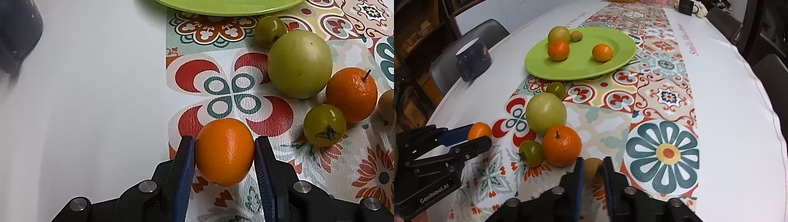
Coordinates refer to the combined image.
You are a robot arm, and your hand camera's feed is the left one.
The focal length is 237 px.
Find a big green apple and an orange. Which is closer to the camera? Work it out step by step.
Big green apple: pixel (300, 64), depth ≈ 14.7 cm
Orange: pixel (225, 156), depth ≈ 10.1 cm
Depths: 10.1 < 14.7
Closer: orange
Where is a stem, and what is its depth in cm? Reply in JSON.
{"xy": [367, 75], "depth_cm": 14.2}
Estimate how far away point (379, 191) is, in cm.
12.9
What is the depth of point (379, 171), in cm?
13.7
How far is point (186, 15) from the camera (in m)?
0.229
